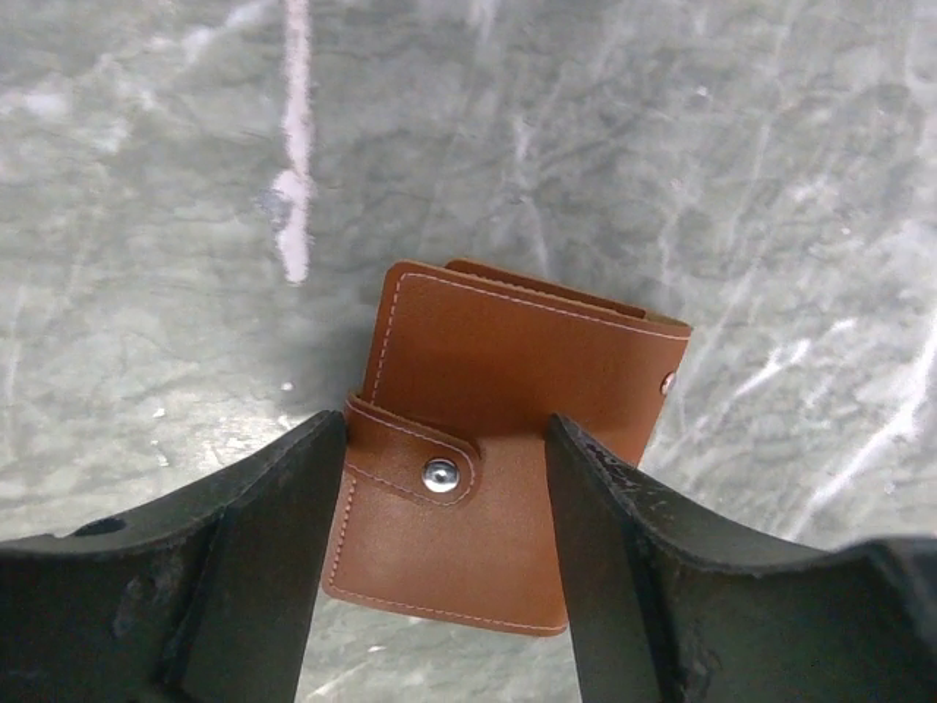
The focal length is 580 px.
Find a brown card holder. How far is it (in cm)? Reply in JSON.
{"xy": [483, 350], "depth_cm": 13.9}
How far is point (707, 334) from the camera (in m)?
0.166
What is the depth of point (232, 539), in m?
0.078
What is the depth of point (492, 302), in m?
0.135
